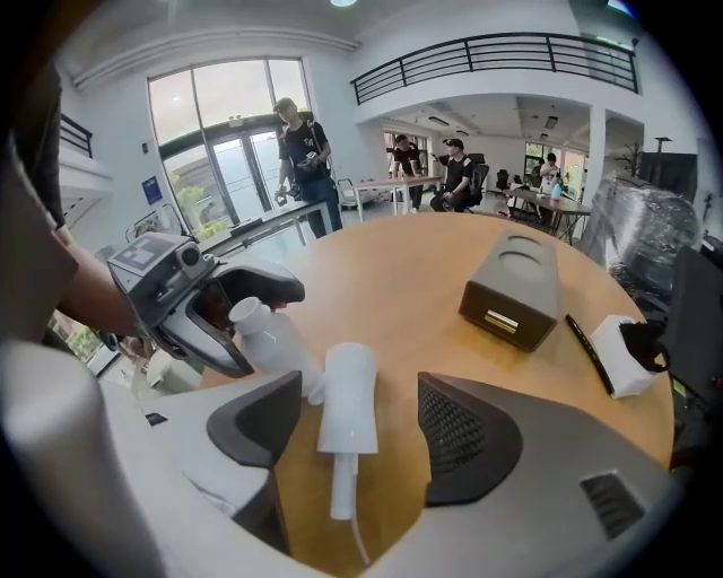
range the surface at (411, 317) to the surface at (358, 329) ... 10 centimeters
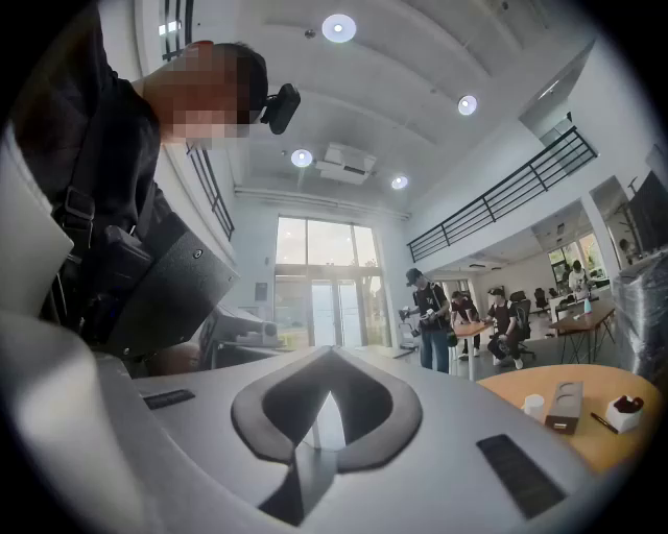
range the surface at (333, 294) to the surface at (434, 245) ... 463 centimeters
